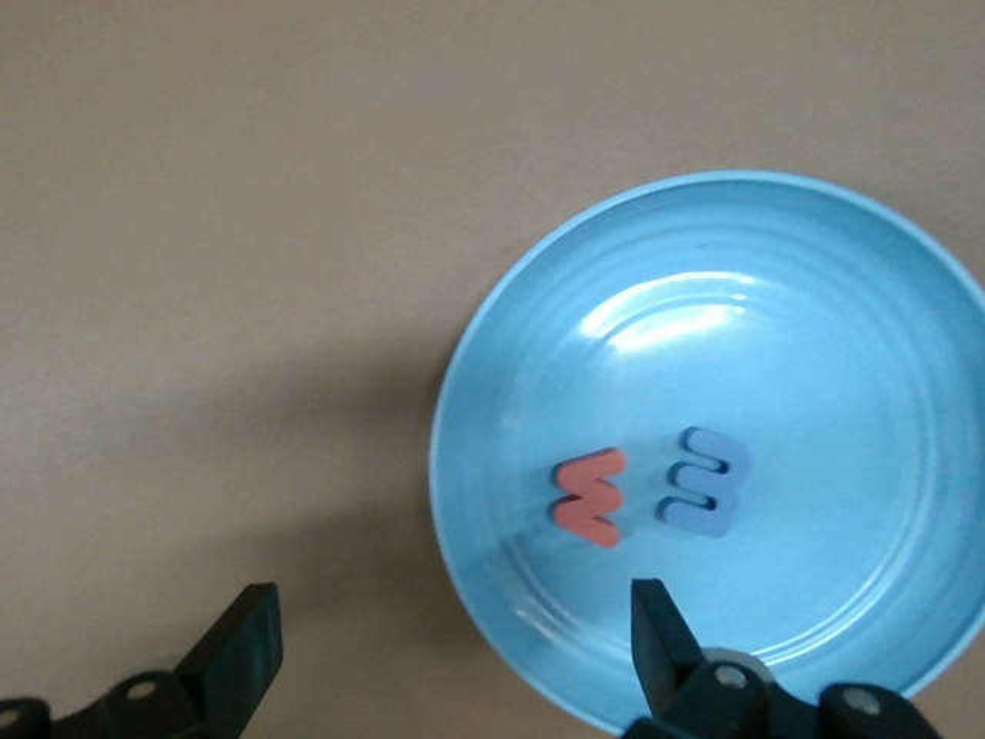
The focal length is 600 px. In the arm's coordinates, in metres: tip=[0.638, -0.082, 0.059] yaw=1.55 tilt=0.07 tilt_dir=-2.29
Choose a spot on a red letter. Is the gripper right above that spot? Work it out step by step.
Red letter: at (588, 496)
Spot straight below the gripper: (470, 536)
Gap right in the picture ≈ 0.042 m
Gap up in the picture ≈ 0.011 m
Picture right, in the arm's axes = (cos(yaw), sin(yaw)) = (cos(1.55), sin(1.55)) = (0.021, 1.000)
Picture up, in the arm's axes = (-sin(yaw), cos(yaw)) = (-1.000, 0.021)
Move = gap right × picture right + gap up × picture up = 0.042 × (0.021, 1.000) + 0.011 × (-1.000, 0.021) = (-0.010, 0.042) m
New position = tip + move = (0.638, -0.082) + (-0.010, 0.042) = (0.628, -0.040) m
Distance to move = √((-0.010)² + 0.042²) = 0.043 m
Lined up (within 0.02 m)? 0.043 ≥ 0.02, so no
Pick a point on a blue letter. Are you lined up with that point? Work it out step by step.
Blue letter: at (704, 482)
Spot straight below the gripper: (470, 536)
Gap right in the picture ≈ 0.083 m
Gap up in the picture ≈ 0.016 m
Picture right, in the arm's axes = (cos(yaw), sin(yaw)) = (cos(1.55), sin(1.55)) = (0.021, 1.000)
Picture up, in the arm's axes = (-sin(yaw), cos(yaw)) = (-1.000, 0.021)
Move = gap right × picture right + gap up × picture up = 0.083 × (0.021, 1.000) + 0.016 × (-1.000, 0.021) = (-0.014, 0.083) m
New position = tip + move = (0.638, -0.082) + (-0.014, 0.083) = (0.624, 0.001) m
Distance to move = √((-0.014)² + 0.083²) = 0.084 m
Lined up (within 0.02 m)? 0.084 ≥ 0.02, so no
